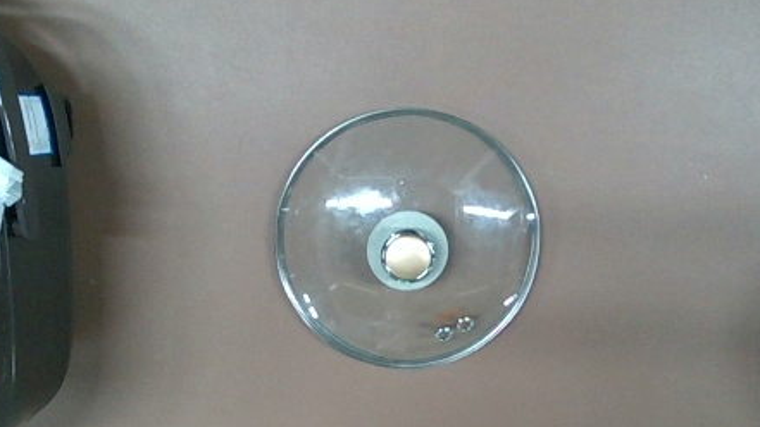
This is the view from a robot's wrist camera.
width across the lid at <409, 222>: 237mm.
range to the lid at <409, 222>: 573mm.
